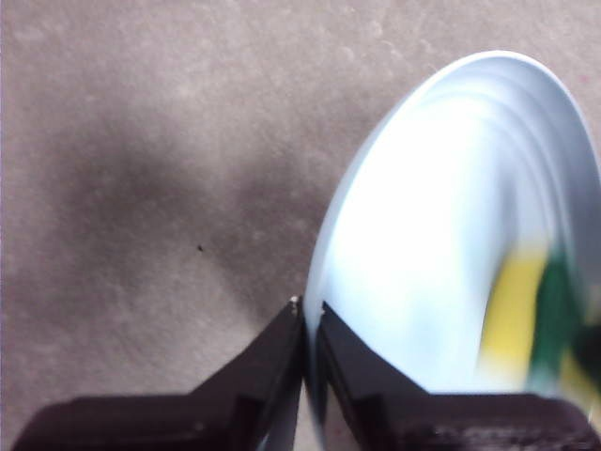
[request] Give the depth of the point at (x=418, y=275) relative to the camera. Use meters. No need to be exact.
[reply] 0.17 meters
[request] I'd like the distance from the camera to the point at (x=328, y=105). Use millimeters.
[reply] 313 millimeters
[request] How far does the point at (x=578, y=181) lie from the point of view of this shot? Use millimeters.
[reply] 203 millimeters
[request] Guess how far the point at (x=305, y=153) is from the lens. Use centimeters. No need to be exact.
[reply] 29 centimeters
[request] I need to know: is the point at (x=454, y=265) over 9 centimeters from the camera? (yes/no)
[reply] Yes
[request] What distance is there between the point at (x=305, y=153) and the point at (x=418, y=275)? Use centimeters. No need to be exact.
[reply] 15 centimeters
